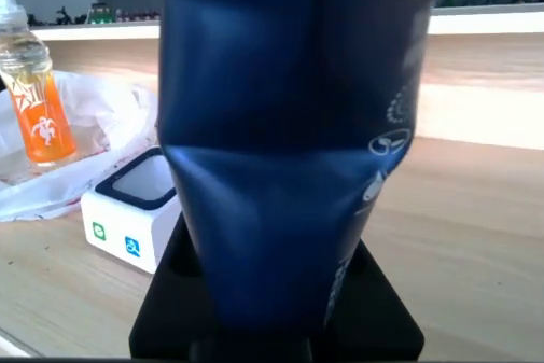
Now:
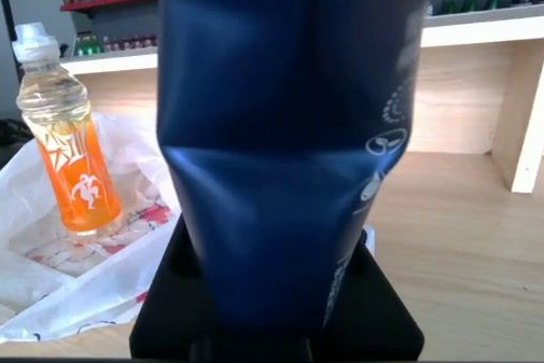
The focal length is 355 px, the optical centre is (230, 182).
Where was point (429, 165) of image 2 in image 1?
hidden
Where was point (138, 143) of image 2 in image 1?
[98, 100]
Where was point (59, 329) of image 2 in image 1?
[2, 215]
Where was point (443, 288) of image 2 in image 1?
hidden
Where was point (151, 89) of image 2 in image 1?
[122, 59]
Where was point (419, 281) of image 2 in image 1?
hidden
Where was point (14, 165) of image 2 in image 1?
out of view
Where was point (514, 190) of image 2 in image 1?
hidden
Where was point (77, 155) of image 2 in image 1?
[37, 101]
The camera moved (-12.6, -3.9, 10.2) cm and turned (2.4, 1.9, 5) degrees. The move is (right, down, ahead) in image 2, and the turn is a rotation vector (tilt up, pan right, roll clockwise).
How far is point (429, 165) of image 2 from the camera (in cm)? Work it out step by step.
Same point in image 1: hidden, so can't triangulate
Depth by eye ≈ 47.9 cm
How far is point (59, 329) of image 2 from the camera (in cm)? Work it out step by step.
Same point in image 1: (2, 215)
Lens distortion: small
With the camera's turn undone = (2, 215) rotated by (-2.4, -1.9, -5) degrees = (-12, 252)
Disparity in y = 252 − 329 = -77 px
Pixels from centre = 252 − 182 = 70 px
Depth = (focal length × move down − pixels from centre × move ahead) ÷ disparity = (355 × (-3.9) − 70 × 10.2) ÷ (-77) = (-1384.5 − 714) ÷ (-77) = -2098.5 ÷ (-77) = 27.3 cm
